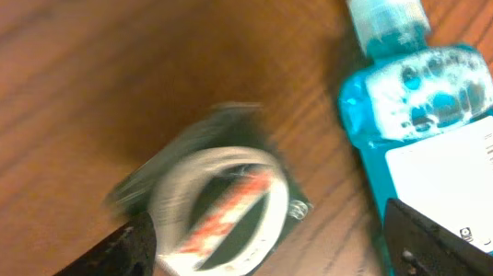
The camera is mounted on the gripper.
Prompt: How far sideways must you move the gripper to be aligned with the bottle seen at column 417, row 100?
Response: For the bottle seen at column 417, row 100: 71 millimetres right.

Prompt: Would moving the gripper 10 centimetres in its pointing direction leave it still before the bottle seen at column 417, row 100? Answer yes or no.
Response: no

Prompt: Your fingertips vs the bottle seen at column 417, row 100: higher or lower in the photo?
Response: The fingertips are lower in the photo.

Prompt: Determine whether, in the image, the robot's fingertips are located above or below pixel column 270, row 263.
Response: In the image, the robot's fingertips are above pixel column 270, row 263.

